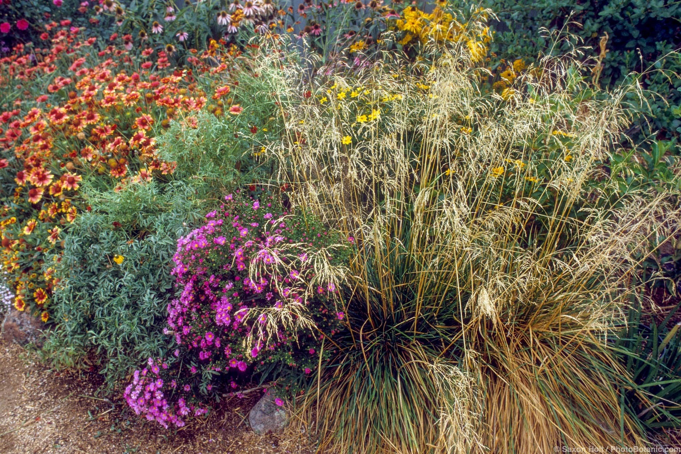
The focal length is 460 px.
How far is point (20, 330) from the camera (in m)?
3.15
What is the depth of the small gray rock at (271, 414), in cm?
243.0
